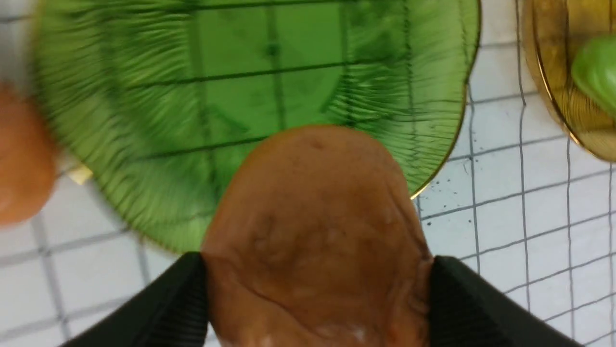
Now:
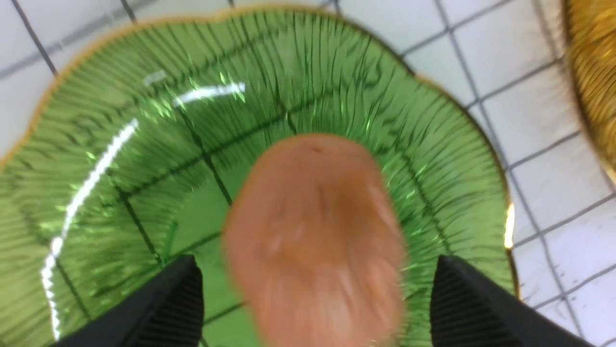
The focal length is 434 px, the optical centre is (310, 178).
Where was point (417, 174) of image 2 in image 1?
[411, 16]
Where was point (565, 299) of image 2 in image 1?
[471, 159]
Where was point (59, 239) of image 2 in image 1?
out of view
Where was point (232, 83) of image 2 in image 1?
out of view
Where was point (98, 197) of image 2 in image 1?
out of view
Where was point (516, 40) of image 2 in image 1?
out of view
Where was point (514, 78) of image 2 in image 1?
out of view
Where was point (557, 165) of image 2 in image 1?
[496, 55]
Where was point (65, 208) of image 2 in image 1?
out of view
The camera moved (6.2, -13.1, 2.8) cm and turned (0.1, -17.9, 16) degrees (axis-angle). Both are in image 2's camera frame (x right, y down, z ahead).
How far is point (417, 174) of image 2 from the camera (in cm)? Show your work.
Match in image 1: (411, 16)
Lens distortion: small
Without the rotation = (411, 16) rotated by (-0.1, 17.9, -16) degrees = (511, -46)
Disparity in y = -46 - 174 = -220 px
Pixels from centre = -46 - 178 = -224 px
Depth = (focal length · move down - pixels from centre · move ahead) / disparity = (434 · (-13.1) - (-224) · 2.8) / (-220) = (-5685.4 - (-627.2)) / (-220) = -5058.2 / (-220) = 23.0 cm
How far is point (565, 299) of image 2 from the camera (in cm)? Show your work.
Match in image 1: (471, 159)
Lens distortion: small
Without the rotation = (471, 159) rotated by (-0.1, 17.9, -16) degrees = (635, 83)
Disparity in y = 83 - 299 = -216 px
Pixels from centre = 83 - 178 = -95 px
Depth = (focal length · move down - pixels from centre · move ahead) / disparity = (434 · (-13.1) - (-95) · 2.8) / (-216) = (-5685.4 - (-266)) / (-216) = -5419.4 / (-216) = 25.1 cm
